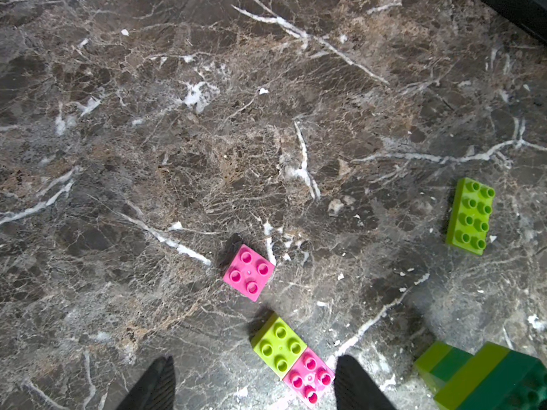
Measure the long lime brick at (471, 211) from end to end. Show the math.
Physical size ≈ 6.3 cm
Edges: (464, 249), (477, 181)
Size in the image = √((477 - 464)² + (249 - 181)²) = 69 px
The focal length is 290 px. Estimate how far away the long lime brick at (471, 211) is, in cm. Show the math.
Distance = focal length × physical size / size in the image = 290 × 6.3 / 69 = 26.5 cm
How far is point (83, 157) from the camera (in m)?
0.25
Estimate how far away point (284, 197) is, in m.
0.27
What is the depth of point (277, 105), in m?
0.28
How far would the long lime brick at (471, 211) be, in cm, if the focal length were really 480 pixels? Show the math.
Distance = focal length × physical size / size in the image = 480 × 6.3 / 69 = 43.8 cm
